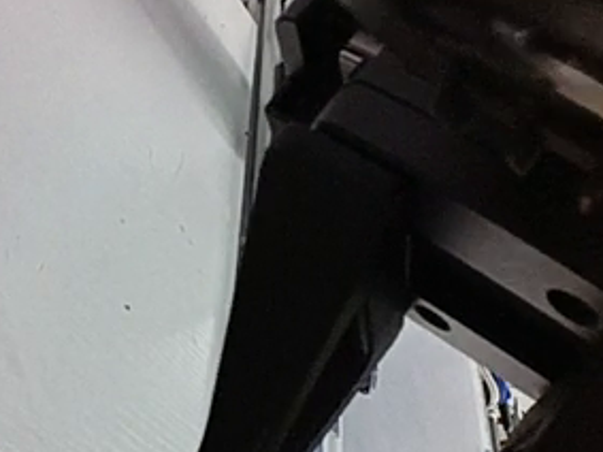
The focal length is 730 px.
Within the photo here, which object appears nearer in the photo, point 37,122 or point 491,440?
point 37,122

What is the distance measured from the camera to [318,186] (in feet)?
0.328

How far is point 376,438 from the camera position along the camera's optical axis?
44.4cm

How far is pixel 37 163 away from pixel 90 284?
0.159 ft

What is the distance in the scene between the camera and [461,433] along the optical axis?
68.9 cm

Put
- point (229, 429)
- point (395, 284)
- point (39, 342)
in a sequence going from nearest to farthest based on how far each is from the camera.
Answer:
point (229, 429), point (395, 284), point (39, 342)

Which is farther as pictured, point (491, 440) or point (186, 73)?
point (491, 440)

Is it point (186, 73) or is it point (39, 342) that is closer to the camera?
point (39, 342)

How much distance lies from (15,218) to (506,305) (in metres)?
0.165

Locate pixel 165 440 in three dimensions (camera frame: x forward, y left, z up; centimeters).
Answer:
(26.1, 5.1, -8.0)

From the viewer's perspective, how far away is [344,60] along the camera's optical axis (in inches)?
4.70

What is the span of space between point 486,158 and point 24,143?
7.70 inches

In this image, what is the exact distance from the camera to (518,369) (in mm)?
132

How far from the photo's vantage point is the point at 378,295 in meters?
0.113

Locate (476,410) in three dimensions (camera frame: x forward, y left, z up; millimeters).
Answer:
(816, -208, -211)

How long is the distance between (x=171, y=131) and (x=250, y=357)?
0.278 meters

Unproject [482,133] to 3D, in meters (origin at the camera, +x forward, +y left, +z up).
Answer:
(0.098, -0.025, 0.013)

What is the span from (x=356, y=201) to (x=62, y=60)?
23.0 centimetres

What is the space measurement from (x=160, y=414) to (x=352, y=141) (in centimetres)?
19.3

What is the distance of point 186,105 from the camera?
0.393 metres

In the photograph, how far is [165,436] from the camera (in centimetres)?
26.3

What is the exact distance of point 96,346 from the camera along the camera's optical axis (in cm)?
24.5

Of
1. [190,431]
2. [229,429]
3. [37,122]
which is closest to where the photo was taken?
[229,429]
